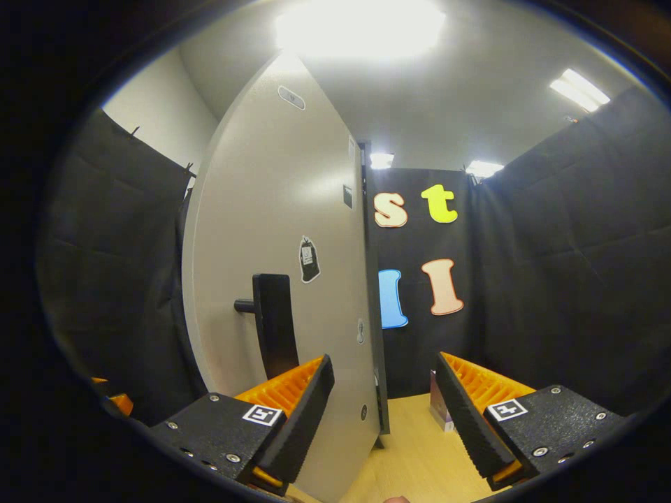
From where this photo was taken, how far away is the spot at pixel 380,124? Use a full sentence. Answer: From the look of it, the spot at pixel 380,124 is 200 cm from the camera.
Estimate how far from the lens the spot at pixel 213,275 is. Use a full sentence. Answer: The spot at pixel 213,275 is at a depth of 11 cm.
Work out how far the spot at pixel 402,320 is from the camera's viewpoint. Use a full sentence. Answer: The distance between the lens and the spot at pixel 402,320 is 90 cm.
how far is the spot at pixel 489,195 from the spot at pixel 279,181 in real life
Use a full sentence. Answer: A straight line from the spot at pixel 279,181 to the spot at pixel 489,195 would be 120 cm long.
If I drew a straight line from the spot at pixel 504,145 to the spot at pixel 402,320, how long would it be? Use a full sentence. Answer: The straight-line distance between the spot at pixel 504,145 and the spot at pixel 402,320 is 250 cm.
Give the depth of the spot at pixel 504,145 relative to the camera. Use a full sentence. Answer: The distance between the lens and the spot at pixel 504,145 is 171 cm.
